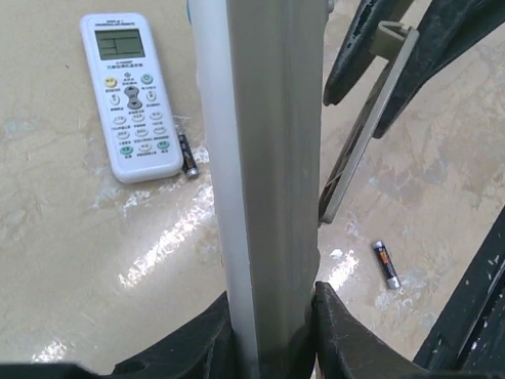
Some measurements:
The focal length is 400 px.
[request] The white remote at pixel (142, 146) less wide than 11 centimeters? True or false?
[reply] True
